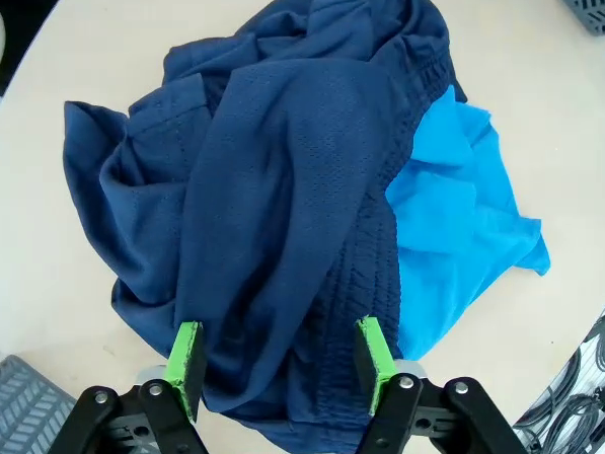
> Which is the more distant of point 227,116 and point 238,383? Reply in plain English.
Point 238,383 sits farther back.
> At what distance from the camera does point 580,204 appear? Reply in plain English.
274 millimeters, roughly.
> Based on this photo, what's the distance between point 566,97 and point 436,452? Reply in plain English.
It comes to 375 millimeters.
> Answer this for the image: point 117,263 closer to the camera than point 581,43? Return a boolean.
True
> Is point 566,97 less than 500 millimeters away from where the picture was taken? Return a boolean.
True
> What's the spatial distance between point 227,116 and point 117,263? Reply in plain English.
Around 80 millimeters.
